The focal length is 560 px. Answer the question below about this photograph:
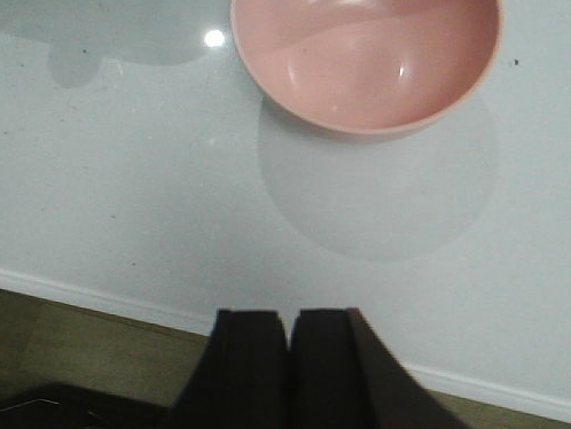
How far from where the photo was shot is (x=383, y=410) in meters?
0.078

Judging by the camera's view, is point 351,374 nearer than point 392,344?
Yes

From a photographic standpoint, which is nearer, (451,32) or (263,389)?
(263,389)

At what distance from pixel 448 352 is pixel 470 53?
0.160 meters

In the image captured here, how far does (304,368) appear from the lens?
9.3 centimetres

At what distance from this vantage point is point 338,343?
9.8 centimetres

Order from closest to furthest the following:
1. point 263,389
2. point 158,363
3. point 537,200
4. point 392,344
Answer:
1. point 263,389
2. point 392,344
3. point 537,200
4. point 158,363

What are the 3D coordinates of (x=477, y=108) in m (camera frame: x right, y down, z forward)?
(0.111, -0.061, 0.327)

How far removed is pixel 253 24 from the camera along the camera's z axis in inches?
11.81

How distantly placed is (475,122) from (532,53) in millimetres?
59

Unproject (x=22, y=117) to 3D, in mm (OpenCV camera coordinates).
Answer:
(-152, -56, 326)

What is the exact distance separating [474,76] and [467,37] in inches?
1.87

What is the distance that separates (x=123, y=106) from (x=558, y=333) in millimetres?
268

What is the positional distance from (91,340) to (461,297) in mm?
828

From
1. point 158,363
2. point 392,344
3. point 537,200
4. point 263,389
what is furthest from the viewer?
point 158,363

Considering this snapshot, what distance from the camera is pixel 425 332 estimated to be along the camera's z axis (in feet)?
0.965

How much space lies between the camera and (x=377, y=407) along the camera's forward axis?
0.078 meters

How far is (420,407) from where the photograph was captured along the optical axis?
0.079m

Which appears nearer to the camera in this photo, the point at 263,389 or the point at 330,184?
the point at 263,389

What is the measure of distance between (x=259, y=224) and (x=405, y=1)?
0.150 m

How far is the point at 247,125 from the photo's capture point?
32.7 cm

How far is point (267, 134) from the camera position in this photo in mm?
325

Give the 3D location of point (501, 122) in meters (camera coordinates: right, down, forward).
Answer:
(0.124, -0.053, 0.325)
